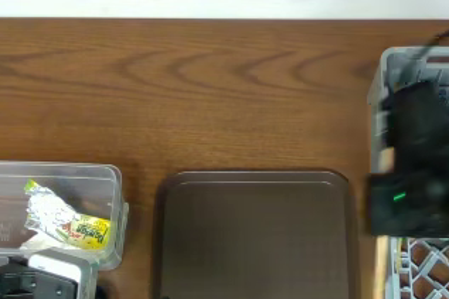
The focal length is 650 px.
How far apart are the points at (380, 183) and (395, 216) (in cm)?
3.9
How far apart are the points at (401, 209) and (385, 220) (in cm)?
3.0
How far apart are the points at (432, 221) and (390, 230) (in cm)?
5.4
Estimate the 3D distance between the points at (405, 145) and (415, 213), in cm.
7.3
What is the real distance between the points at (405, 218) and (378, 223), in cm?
3.1
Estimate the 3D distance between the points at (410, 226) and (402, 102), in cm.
14.2
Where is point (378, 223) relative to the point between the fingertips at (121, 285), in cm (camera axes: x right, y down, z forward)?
24.9, -5.9, 13.4
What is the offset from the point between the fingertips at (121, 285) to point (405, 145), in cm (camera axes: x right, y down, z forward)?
25.9, -13.0, 5.1
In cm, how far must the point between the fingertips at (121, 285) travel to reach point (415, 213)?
29.6
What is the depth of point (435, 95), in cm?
58.7
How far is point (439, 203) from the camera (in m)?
0.539
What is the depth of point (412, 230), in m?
0.699
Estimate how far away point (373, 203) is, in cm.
69.8
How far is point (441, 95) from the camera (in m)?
0.588
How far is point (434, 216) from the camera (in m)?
0.624
